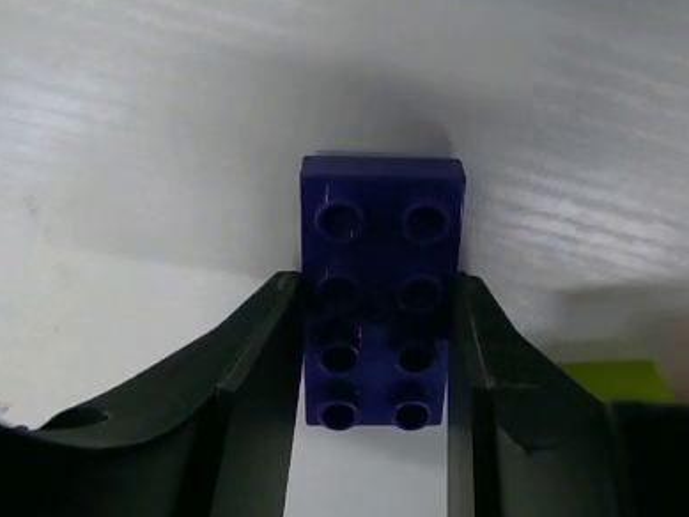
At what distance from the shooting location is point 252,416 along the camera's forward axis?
0.101 metres

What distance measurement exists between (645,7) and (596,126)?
2.4 centimetres

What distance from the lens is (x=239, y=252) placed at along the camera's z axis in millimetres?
154

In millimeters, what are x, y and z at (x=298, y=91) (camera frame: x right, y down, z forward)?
(-9, -33, 134)

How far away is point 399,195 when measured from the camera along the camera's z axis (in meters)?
0.131

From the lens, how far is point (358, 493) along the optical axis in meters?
0.191

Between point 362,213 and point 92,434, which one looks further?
point 362,213

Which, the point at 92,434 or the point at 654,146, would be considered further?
the point at 654,146

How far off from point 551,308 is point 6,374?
0.132 m

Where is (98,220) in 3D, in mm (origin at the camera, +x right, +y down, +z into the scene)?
(-53, -8, 152)

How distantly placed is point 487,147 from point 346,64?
0.033m

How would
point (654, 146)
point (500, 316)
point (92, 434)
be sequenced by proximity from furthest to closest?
point (654, 146), point (500, 316), point (92, 434)

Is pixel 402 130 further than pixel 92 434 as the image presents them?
Yes

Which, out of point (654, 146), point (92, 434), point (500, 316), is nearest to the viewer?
point (92, 434)

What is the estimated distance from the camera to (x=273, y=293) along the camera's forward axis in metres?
0.133

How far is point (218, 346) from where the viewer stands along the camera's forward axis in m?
0.103

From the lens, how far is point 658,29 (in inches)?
4.85

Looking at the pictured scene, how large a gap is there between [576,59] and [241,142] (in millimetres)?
68

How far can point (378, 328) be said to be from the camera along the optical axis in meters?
0.147

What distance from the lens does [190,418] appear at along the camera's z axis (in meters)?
0.076

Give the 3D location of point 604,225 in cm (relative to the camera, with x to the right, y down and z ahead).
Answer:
(5.6, -0.7, 14.5)

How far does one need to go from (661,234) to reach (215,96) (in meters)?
0.097

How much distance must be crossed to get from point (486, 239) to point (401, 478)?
0.075 m
